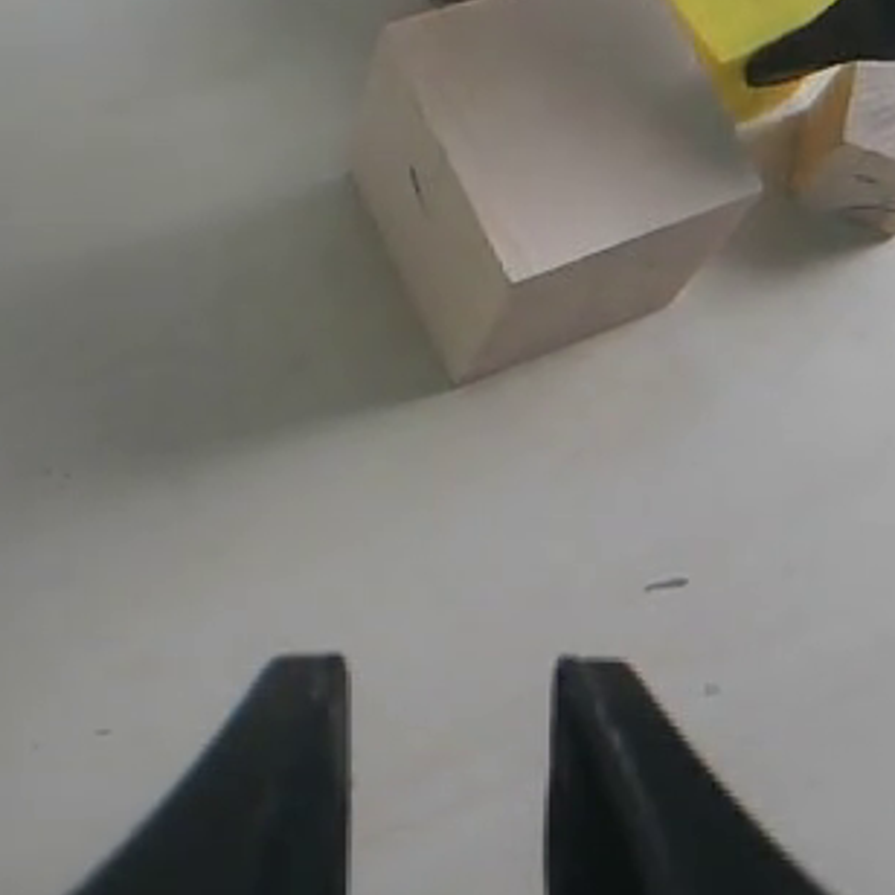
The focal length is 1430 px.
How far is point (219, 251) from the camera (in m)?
0.44
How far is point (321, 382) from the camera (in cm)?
42.6
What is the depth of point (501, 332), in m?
0.40
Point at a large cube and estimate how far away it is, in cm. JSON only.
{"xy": [550, 164], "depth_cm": 37.4}
